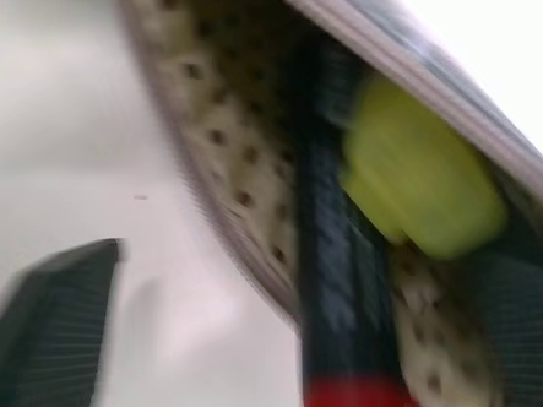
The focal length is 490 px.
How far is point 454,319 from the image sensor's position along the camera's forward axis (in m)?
0.102

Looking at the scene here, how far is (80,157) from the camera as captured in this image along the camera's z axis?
134mm

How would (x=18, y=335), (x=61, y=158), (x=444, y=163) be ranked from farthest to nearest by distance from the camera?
(x=61, y=158) → (x=444, y=163) → (x=18, y=335)

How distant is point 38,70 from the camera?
131 mm

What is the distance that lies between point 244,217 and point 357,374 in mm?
41

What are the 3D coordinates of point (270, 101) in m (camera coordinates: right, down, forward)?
(0.000, -0.024, 0.115)

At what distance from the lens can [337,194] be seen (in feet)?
0.338

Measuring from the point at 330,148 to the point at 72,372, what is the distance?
0.067m

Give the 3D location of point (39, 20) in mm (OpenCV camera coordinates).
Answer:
(-64, -51, 131)

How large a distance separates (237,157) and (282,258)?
0.98 inches

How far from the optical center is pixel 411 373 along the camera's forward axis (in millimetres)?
98

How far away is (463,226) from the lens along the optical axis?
0.093 meters

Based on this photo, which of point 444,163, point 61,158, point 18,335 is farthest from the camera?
point 61,158

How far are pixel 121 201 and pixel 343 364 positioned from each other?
7.9cm

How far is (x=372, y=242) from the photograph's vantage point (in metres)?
0.100

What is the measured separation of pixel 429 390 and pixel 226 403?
66 mm

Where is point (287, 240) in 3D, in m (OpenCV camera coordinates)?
(0.003, 0.009, 0.110)

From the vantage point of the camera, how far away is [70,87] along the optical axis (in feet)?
0.440

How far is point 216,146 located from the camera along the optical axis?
0.108 m

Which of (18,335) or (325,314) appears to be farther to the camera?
(325,314)

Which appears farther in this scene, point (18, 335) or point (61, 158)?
point (61, 158)
